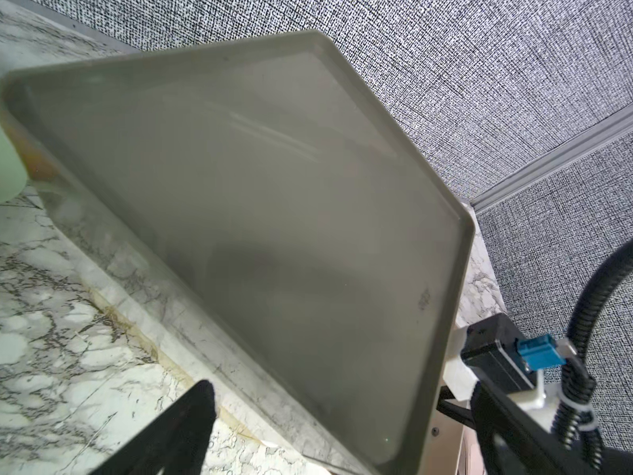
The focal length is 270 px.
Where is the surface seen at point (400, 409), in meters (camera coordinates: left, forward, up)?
(-0.041, 0.126, -0.078)

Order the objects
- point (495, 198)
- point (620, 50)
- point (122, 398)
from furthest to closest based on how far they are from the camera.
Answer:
1. point (495, 198)
2. point (620, 50)
3. point (122, 398)

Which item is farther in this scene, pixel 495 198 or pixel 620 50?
pixel 495 198

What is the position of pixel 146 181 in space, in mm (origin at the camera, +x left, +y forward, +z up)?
(61, 101, 19)

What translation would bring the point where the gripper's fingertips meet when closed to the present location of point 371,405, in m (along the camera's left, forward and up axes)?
(-0.019, 0.025, -0.021)

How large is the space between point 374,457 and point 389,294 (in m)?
0.069

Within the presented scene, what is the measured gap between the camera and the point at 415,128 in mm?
553

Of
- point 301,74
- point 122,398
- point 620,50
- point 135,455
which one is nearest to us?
point 135,455

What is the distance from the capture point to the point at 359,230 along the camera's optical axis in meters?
0.149

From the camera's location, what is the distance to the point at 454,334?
150 millimetres

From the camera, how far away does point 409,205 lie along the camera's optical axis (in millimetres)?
183

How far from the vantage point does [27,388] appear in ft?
0.694

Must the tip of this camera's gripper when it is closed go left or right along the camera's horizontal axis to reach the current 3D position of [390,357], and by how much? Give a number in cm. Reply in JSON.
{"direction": "right", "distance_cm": 3.1}

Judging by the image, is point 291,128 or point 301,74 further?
point 301,74

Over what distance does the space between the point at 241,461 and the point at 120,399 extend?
0.393 feet

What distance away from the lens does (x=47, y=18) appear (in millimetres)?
323

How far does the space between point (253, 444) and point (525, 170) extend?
82.6cm

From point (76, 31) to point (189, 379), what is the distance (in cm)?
40.7

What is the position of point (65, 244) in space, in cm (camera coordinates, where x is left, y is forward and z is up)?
(22.4, 25.5, -0.6)

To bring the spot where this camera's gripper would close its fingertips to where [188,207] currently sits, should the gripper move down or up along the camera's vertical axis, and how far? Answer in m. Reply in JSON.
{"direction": "up", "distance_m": 0.062}

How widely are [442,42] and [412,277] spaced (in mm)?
433

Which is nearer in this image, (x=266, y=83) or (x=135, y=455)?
(x=135, y=455)

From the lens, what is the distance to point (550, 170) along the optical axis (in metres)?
0.637

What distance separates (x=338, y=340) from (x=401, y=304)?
46 mm

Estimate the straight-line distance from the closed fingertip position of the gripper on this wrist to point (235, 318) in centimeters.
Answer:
4.4

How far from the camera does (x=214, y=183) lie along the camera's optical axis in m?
0.114

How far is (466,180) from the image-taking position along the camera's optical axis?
0.709 meters
